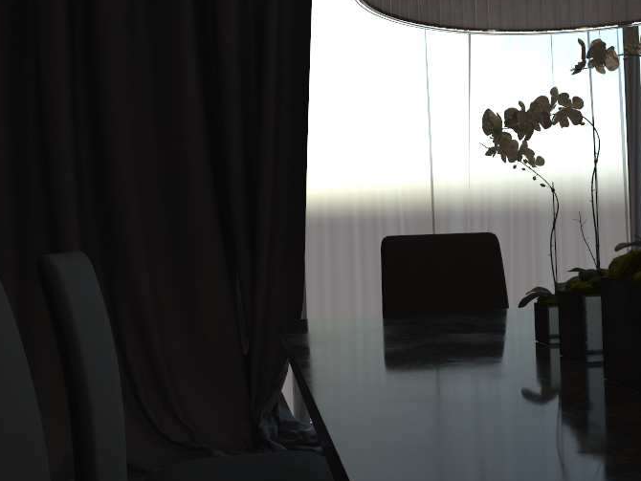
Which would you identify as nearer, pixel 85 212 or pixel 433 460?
pixel 433 460

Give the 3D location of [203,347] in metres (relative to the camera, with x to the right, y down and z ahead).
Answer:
(-0.52, 0.48, 3.85)

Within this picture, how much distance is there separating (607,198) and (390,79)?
4.42ft

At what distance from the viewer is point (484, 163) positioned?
4244mm

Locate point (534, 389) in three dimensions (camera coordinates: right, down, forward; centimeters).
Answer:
(30, 21, 117)

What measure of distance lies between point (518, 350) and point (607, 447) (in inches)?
26.3

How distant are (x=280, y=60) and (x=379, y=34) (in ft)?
1.83

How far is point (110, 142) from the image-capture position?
3.69m

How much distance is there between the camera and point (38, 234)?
368 cm

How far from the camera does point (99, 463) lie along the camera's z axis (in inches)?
61.0

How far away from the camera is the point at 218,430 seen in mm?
3825

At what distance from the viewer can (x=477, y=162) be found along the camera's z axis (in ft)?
13.9

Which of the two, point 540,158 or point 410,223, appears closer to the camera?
point 540,158

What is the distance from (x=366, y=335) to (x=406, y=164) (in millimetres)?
2440

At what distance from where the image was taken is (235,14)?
12.4 ft

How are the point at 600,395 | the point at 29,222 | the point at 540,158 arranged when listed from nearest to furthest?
1. the point at 600,395
2. the point at 540,158
3. the point at 29,222

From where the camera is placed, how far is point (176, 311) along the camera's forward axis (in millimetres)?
3836

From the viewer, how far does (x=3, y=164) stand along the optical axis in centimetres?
356

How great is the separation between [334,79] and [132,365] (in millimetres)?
1633

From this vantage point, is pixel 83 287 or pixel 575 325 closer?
pixel 575 325

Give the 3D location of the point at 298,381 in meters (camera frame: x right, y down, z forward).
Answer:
(-0.04, 0.25, 1.49)

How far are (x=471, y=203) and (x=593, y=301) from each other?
117 inches

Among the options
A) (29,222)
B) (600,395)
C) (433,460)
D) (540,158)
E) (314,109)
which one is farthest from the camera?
(314,109)
